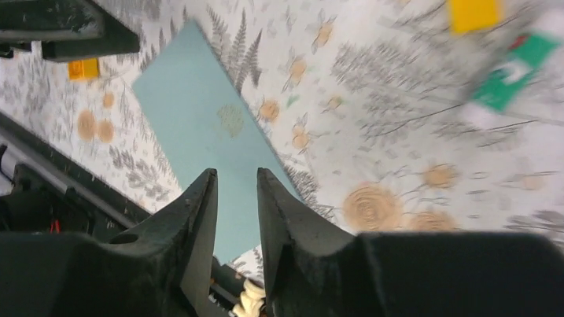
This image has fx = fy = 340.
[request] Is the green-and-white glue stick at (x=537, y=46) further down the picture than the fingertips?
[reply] No.
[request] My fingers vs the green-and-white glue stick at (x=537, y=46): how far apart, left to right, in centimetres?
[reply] Right by 16.8 centimetres.
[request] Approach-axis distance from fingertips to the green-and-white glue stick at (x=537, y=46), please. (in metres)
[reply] Around 0.077 metres.
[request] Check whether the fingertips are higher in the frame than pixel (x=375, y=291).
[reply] Yes.
